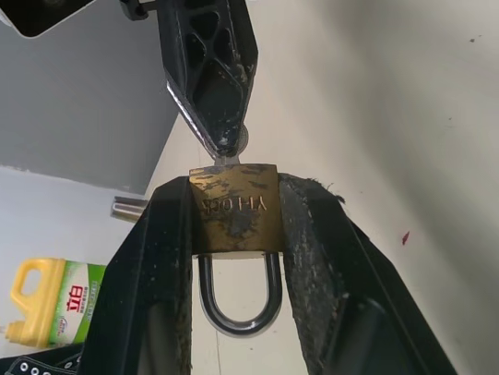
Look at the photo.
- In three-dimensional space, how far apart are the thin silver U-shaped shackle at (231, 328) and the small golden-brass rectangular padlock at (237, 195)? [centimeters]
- 3.6 cm
